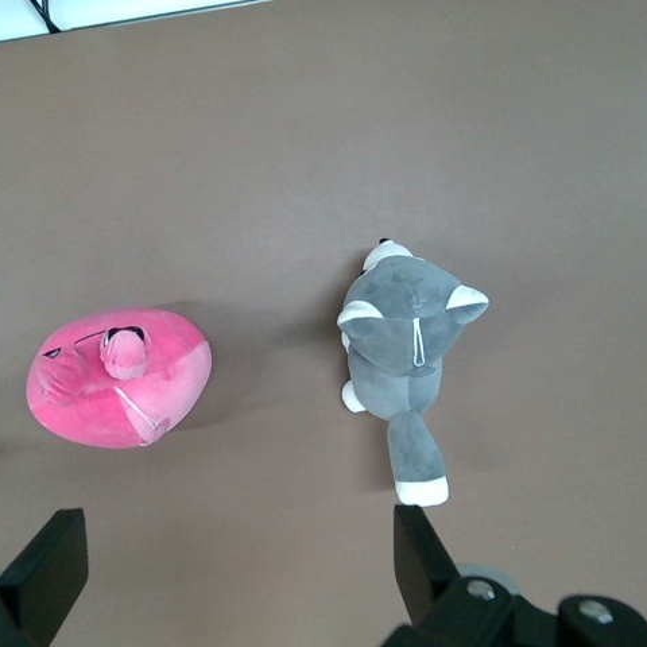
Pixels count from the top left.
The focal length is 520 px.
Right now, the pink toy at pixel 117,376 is 31.0 cm from the gripper tips.
